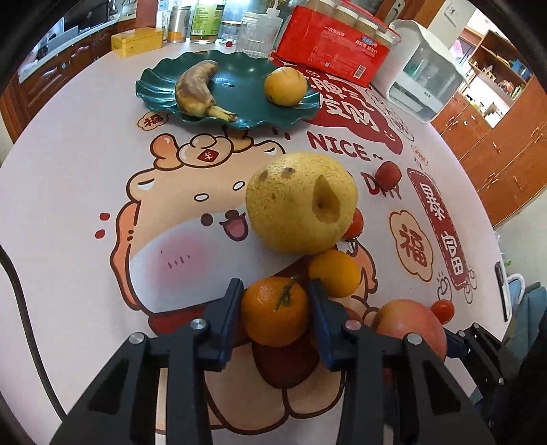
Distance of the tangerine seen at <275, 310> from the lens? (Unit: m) 0.10 meters
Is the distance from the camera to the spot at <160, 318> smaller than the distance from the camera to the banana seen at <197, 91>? yep
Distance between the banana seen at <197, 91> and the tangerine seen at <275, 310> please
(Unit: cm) 20 centimeters
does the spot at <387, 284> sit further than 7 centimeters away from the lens yep
